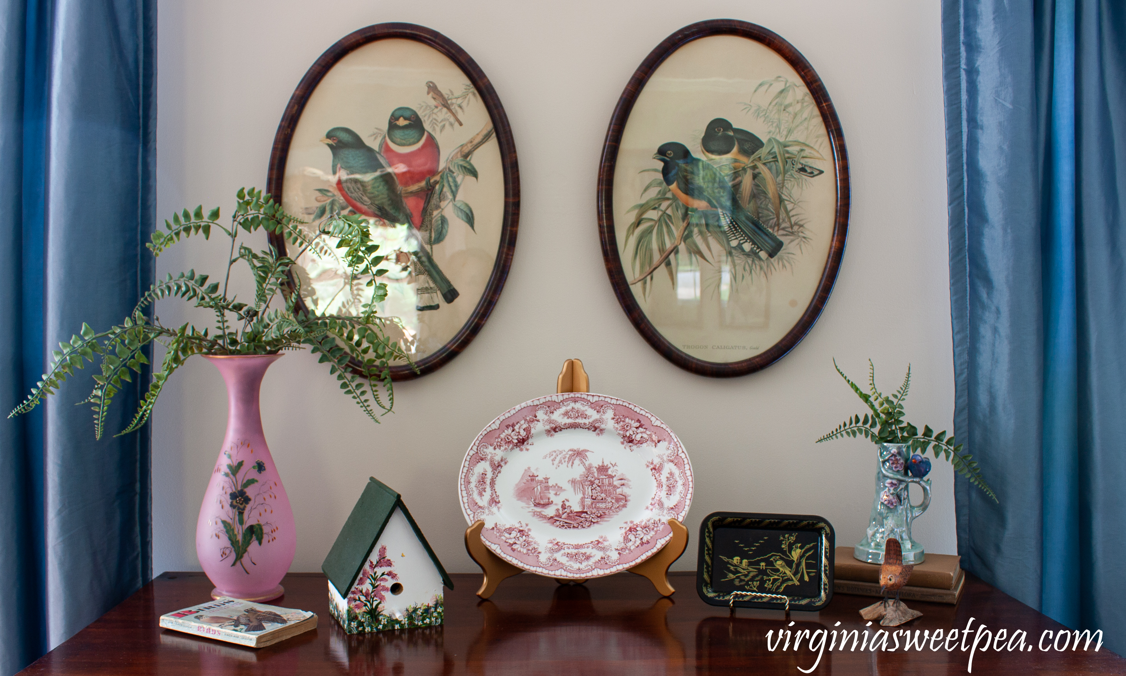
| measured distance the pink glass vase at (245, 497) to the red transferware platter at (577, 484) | 38 cm |
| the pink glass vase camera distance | 91 cm |
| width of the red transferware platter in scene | 29 cm |
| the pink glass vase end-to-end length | 28 cm |
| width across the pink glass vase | 9 cm |
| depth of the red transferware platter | 98 cm |
